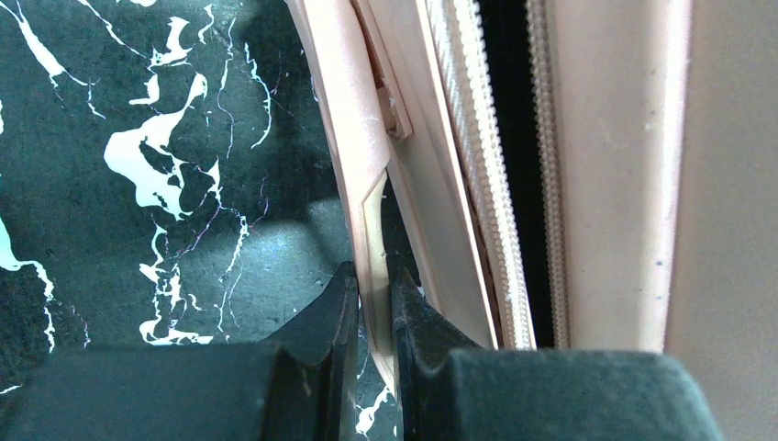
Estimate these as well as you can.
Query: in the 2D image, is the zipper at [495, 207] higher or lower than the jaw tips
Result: higher
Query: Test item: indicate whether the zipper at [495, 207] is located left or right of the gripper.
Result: right
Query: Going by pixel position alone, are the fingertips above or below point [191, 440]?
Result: above
